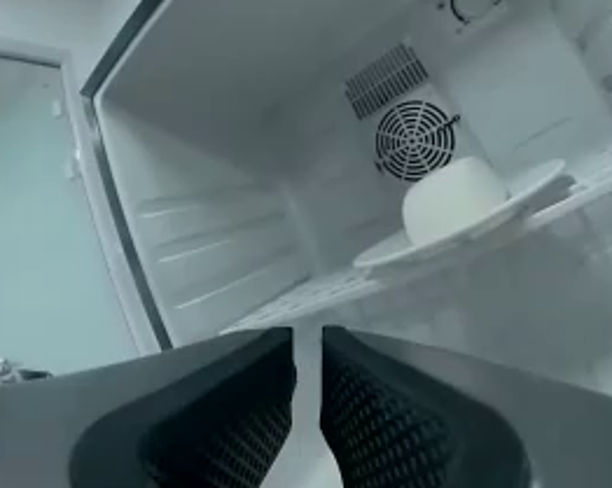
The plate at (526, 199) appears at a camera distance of 15.9 cm.
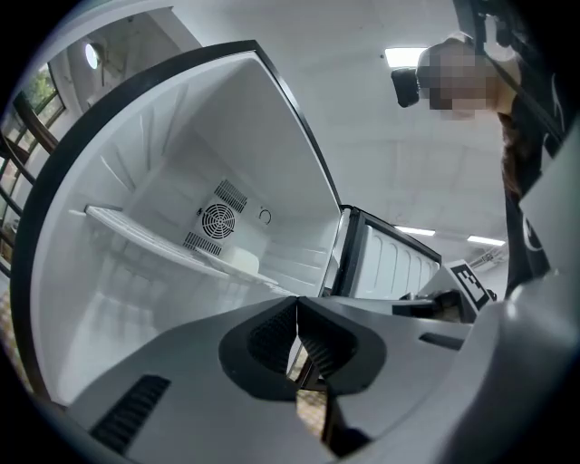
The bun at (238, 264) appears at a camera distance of 19.4 cm.
